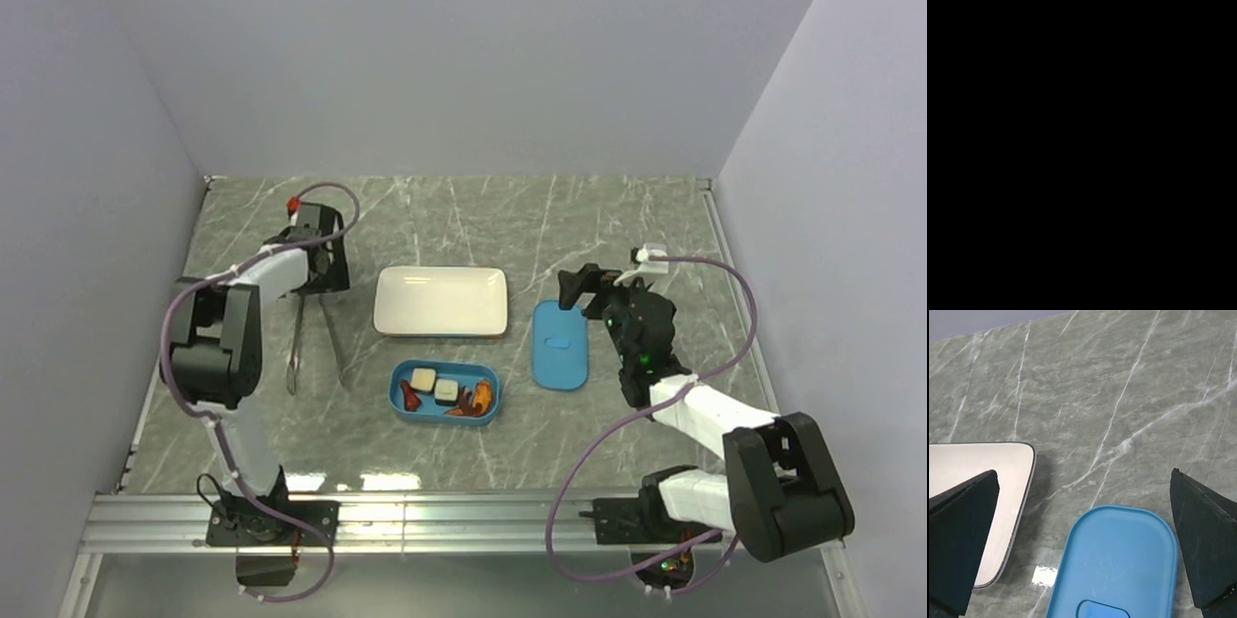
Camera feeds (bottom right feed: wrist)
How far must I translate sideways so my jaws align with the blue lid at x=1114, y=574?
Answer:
2.4 cm to the right
